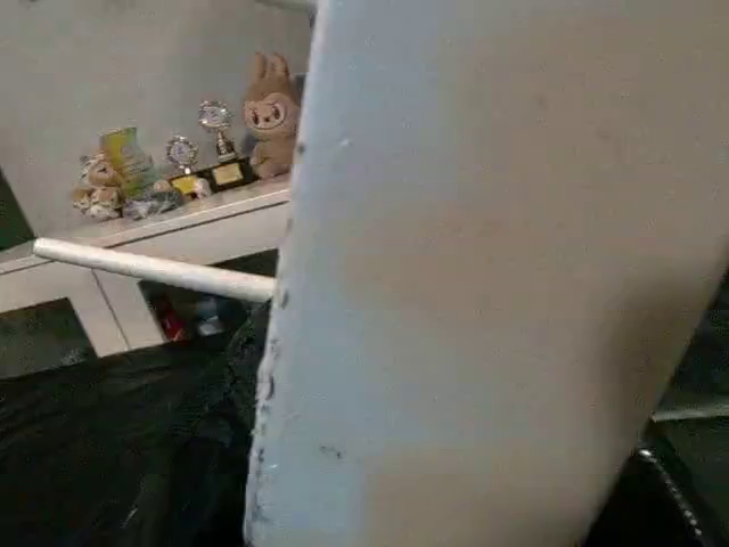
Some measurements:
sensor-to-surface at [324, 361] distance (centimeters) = 5.3
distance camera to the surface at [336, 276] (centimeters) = 5.0
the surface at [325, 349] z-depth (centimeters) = 5.3
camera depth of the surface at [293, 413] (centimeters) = 5.6
